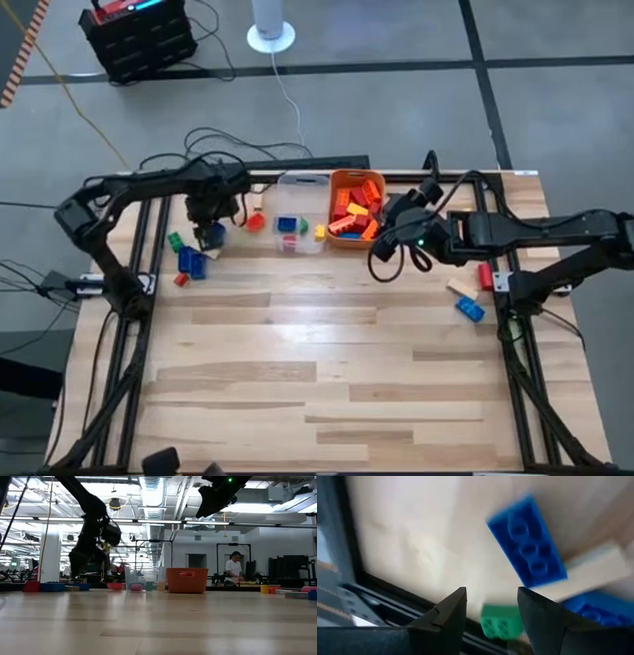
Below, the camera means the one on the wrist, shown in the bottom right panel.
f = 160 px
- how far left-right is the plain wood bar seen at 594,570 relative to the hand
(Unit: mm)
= right by 76
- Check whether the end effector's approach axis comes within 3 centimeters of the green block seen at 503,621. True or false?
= False.
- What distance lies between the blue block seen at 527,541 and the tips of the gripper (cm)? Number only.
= 4.3
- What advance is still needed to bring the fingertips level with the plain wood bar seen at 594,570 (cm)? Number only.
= 1.2
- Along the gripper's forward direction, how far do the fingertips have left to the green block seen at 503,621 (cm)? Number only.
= 4.2
